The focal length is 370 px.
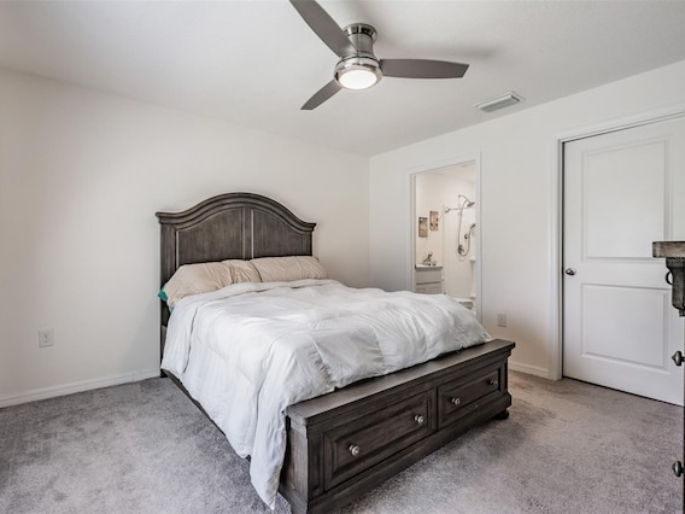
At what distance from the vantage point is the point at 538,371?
320 cm

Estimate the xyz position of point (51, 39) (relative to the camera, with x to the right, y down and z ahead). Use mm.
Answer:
(-1752, -1308, 2134)

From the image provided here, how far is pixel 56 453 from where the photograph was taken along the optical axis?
6.15 feet

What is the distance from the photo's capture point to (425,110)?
3.29 meters

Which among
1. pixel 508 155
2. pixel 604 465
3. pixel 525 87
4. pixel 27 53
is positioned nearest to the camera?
pixel 604 465

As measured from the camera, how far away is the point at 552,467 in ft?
6.03

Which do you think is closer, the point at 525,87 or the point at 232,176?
the point at 525,87

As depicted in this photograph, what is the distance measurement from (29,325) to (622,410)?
415 cm

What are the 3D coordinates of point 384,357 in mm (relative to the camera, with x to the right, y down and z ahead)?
(202, 495, 1810)

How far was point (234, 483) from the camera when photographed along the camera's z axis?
167cm

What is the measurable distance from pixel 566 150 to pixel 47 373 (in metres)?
4.42

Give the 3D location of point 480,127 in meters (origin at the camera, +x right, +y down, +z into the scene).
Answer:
(1.34, -1.26, 3.61)

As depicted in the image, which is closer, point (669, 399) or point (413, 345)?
point (413, 345)

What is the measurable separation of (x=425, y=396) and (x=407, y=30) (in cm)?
200

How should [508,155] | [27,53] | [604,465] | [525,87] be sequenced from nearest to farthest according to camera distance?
[604,465] → [27,53] → [525,87] → [508,155]

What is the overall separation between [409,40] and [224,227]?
7.15 feet

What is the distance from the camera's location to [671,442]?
2.09 metres

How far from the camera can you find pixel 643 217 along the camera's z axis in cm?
275

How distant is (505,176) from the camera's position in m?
3.43

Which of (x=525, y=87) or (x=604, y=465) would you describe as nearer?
(x=604, y=465)

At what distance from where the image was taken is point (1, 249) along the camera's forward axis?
2.44 meters

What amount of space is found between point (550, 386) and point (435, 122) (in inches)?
99.3

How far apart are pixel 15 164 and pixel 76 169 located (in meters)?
0.36
